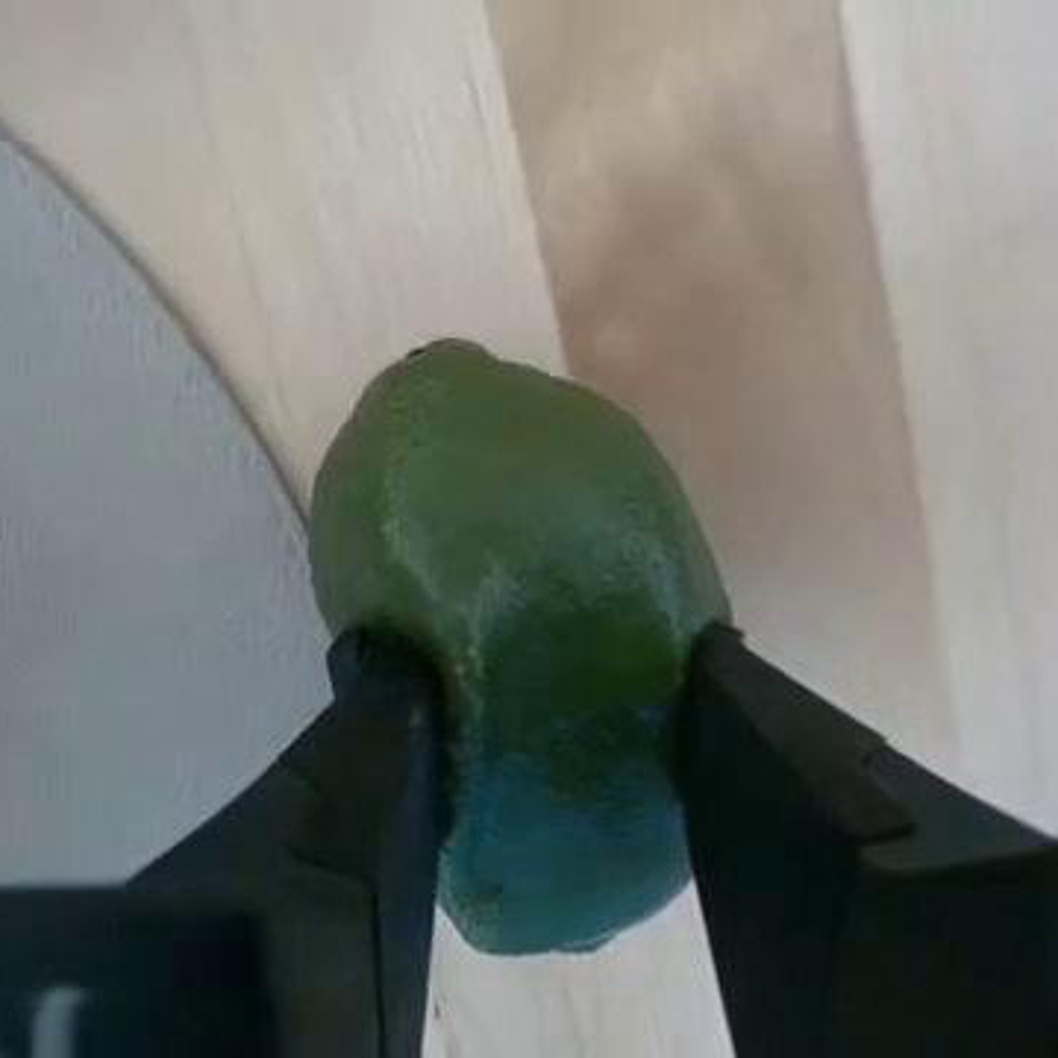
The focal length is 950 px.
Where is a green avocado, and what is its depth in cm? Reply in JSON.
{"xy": [509, 548], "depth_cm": 9.2}
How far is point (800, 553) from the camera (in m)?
0.145
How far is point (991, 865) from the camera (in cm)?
4.8
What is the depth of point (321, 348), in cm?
15.3
